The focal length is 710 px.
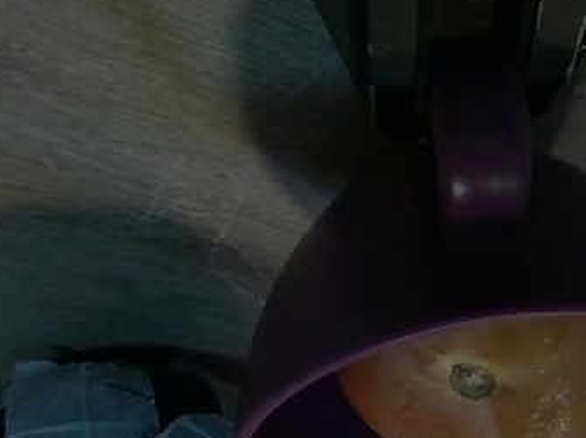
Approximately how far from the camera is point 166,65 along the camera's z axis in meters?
0.129

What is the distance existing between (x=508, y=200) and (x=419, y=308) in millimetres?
17

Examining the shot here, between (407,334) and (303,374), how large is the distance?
0.018 meters

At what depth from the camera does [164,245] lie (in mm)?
170

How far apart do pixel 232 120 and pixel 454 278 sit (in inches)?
2.74

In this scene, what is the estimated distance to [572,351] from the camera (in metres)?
0.116

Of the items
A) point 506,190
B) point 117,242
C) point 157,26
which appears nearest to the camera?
point 506,190

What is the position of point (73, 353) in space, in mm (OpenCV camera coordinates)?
(-59, 37, 203)

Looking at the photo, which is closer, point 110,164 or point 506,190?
point 506,190

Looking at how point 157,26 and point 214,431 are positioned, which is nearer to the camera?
point 157,26

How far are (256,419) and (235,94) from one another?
6.1cm

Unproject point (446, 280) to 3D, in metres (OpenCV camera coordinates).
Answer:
(0.019, 0.008, 0.084)

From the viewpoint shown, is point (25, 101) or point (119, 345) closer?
point (25, 101)

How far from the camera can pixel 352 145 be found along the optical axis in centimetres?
14.4

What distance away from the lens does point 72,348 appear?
0.201m

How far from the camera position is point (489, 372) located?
0.402ft

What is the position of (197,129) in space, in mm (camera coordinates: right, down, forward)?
(-18, -18, 142)

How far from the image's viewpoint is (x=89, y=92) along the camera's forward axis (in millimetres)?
135

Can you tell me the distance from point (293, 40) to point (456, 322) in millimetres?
65

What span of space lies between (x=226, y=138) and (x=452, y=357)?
62 mm

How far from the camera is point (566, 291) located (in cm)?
8.0

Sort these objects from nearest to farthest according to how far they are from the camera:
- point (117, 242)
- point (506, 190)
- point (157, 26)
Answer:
point (506, 190) < point (157, 26) < point (117, 242)

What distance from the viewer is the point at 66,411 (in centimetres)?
17.9
